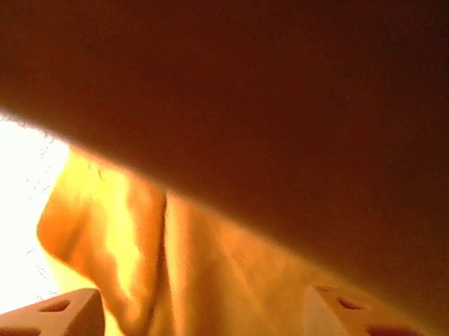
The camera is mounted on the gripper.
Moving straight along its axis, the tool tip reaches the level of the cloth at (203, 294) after 1.1in.
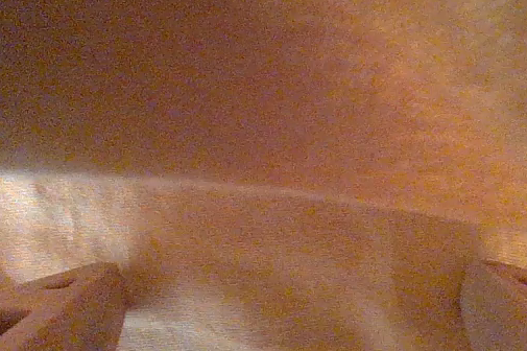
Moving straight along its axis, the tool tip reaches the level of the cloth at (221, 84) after 0.5in.
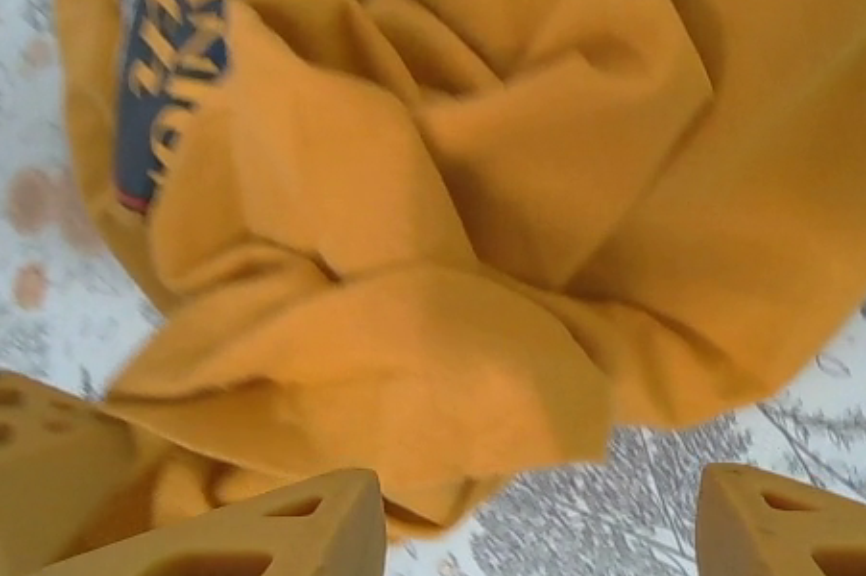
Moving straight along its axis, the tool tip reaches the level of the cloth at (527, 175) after 3.5in.
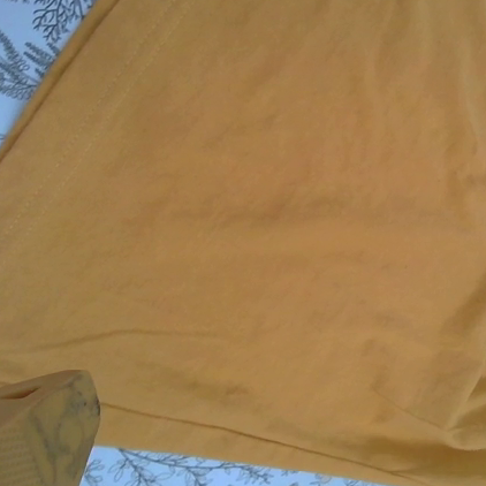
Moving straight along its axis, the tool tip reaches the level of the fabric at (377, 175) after 7.0in.
